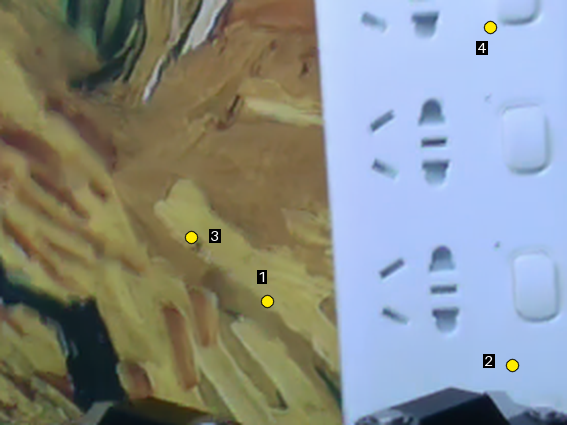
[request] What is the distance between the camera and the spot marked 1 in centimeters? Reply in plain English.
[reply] Around 28.8 centimeters.
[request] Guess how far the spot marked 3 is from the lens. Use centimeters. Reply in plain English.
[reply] Close to 28.7 centimeters.
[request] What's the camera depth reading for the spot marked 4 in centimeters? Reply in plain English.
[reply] About 25.0 centimeters.
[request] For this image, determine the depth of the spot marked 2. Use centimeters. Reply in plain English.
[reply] Looks like 25.9 centimeters.
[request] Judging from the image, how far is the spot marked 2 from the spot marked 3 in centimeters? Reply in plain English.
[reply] approx 10.2 centimeters
